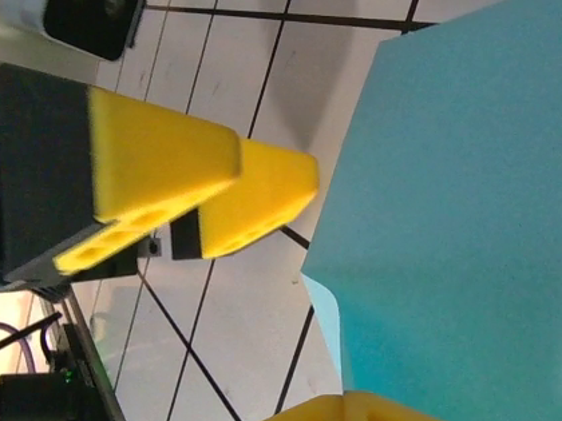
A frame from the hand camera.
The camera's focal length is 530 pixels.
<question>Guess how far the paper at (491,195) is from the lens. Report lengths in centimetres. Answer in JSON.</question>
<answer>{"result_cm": 15.2}</answer>
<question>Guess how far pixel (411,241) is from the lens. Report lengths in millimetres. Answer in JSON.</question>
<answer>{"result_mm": 167}</answer>
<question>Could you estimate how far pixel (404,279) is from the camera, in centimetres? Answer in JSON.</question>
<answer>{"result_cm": 16.2}</answer>
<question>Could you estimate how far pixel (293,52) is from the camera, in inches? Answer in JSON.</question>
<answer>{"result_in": 10.8}</answer>
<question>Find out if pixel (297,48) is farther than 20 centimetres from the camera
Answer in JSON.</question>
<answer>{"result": true}</answer>
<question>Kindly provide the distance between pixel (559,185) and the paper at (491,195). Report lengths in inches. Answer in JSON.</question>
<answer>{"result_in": 0.8}</answer>
